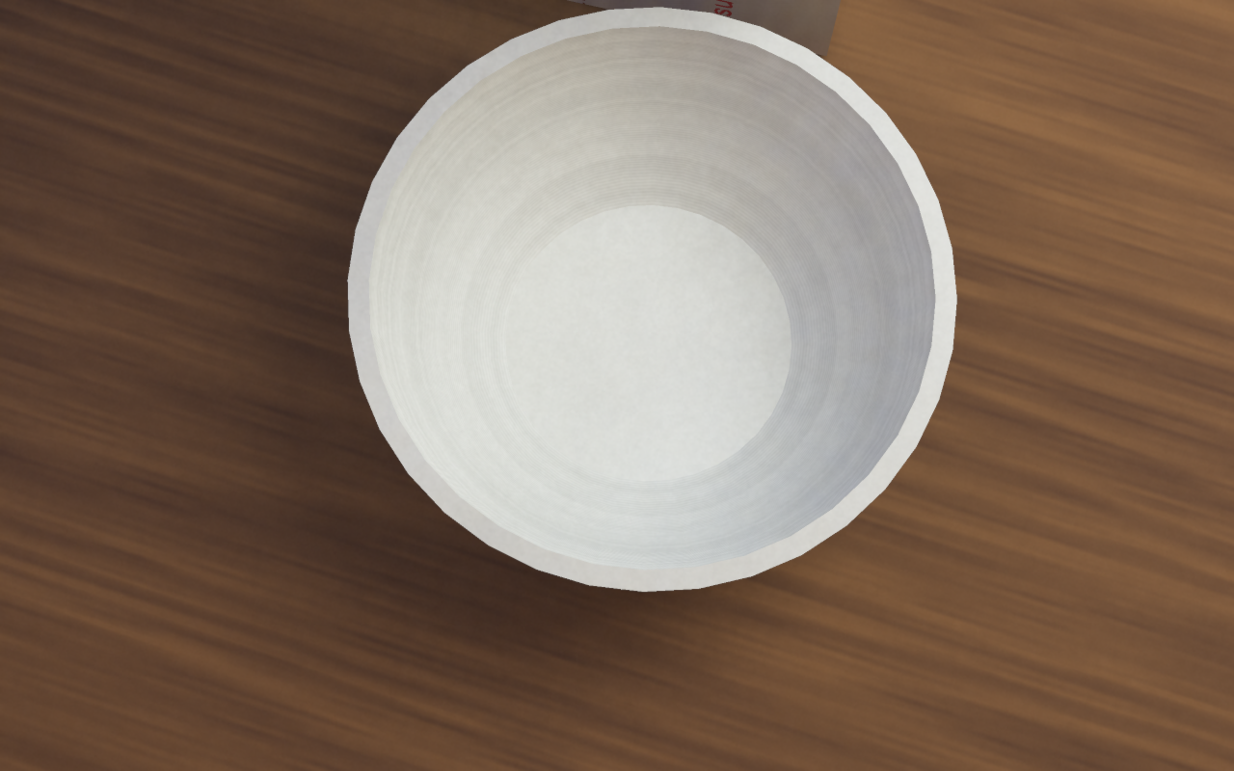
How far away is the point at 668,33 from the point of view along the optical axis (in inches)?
12.67

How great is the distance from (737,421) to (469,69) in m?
0.067

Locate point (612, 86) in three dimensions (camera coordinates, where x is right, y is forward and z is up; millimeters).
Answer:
(-1, 331, 45)

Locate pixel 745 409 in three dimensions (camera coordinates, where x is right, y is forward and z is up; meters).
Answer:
(0.020, 0.335, -0.004)

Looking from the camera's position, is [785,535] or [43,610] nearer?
[785,535]

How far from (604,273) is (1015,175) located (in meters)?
0.067

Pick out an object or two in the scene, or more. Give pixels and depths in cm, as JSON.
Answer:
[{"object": "bowl", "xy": [652, 299], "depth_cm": 33.9}]

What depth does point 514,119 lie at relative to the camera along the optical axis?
0.329 metres

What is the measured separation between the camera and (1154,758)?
1.070ft

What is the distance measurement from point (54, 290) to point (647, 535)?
4.00 inches

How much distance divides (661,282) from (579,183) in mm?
20

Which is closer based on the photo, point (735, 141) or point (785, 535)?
point (785, 535)

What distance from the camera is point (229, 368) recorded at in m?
0.340

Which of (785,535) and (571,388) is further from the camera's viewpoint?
(571,388)

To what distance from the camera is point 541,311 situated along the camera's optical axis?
338 mm

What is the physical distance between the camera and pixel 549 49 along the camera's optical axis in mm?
321

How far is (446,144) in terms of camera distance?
1.058 ft

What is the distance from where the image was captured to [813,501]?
0.314 meters
